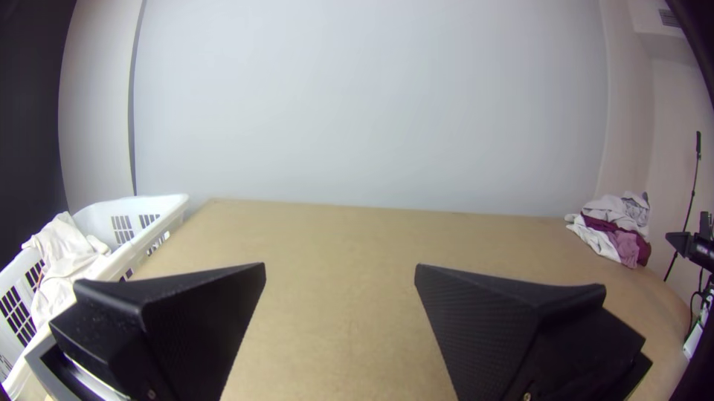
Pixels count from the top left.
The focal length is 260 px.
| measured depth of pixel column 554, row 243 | 45cm |
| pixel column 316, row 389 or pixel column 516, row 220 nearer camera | Pixel column 316, row 389 |
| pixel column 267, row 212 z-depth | 50cm |
